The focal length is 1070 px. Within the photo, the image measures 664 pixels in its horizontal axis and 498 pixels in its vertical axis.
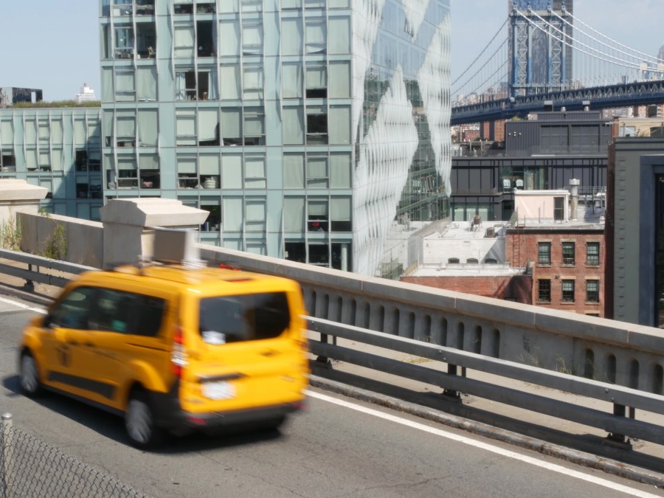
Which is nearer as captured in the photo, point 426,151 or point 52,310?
point 52,310

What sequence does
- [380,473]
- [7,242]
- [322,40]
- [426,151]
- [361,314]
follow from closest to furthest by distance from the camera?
1. [380,473]
2. [361,314]
3. [7,242]
4. [322,40]
5. [426,151]

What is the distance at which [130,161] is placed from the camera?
2075 inches

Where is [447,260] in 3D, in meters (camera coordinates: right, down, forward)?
(8.34, 0.80, 77.55)

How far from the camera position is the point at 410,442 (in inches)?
384

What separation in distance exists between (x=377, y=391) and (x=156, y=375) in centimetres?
293

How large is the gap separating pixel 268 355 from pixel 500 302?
3.00m

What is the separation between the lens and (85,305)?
412 inches

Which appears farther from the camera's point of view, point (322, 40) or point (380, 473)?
point (322, 40)

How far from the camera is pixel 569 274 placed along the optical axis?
245 ft

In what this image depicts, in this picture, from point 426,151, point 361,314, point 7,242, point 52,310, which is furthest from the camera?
point 426,151

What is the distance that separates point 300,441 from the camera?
984 cm

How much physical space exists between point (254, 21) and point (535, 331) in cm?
4143

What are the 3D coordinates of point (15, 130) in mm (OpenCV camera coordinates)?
(-21888, -8157, 73167)

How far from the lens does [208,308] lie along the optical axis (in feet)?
30.4

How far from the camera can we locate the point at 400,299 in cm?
1237

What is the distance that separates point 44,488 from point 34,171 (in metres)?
68.0

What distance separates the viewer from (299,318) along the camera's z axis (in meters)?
9.90

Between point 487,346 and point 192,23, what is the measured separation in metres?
42.2

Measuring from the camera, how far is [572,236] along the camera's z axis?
2935 inches

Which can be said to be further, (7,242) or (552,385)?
(7,242)

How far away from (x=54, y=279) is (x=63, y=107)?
62.6 meters

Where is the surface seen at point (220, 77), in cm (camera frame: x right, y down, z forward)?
(-531, -819, 5095)
